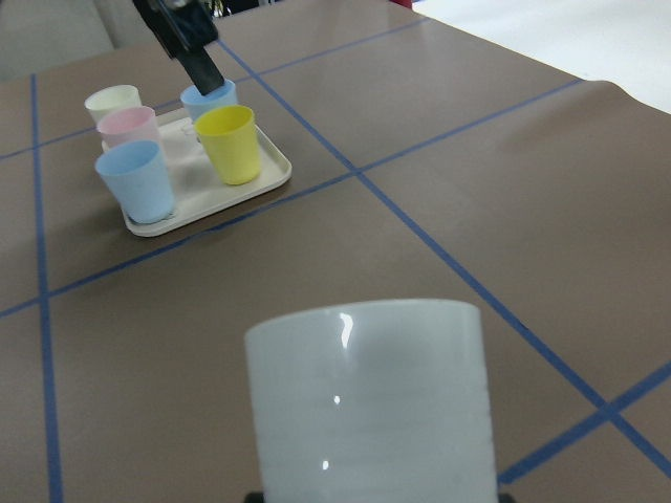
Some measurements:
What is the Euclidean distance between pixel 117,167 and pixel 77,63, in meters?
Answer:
~0.684 metres
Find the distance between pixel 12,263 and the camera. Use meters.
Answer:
~0.593 metres
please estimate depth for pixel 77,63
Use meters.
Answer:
~1.104 metres
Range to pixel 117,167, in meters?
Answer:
~0.596 metres
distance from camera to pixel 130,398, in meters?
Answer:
~0.429 metres
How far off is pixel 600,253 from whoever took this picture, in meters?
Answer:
~0.481 metres
